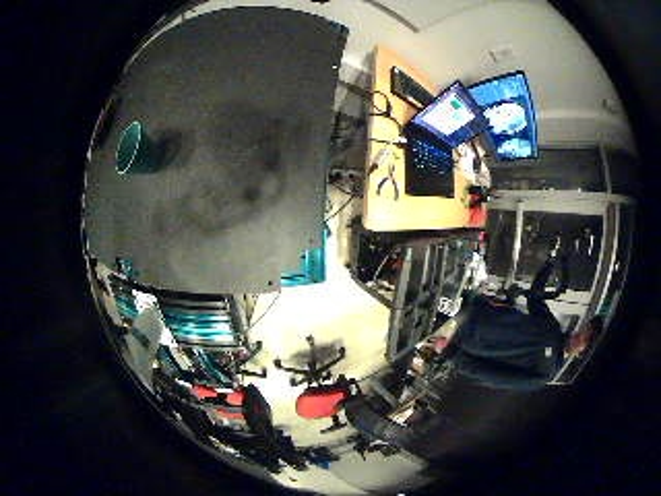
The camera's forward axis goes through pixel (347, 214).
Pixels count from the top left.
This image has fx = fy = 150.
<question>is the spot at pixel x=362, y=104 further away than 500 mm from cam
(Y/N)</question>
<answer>Y</answer>
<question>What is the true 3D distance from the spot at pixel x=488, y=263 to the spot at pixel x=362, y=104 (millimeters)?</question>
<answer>about 2841 mm</answer>
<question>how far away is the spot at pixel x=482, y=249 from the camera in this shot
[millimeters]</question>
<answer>about 1099 mm</answer>
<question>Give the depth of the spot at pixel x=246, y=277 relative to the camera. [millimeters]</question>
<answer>about 258 mm</answer>
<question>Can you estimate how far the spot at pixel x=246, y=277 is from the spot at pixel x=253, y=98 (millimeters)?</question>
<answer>about 395 mm</answer>
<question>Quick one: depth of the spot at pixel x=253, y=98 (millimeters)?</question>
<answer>about 255 mm</answer>
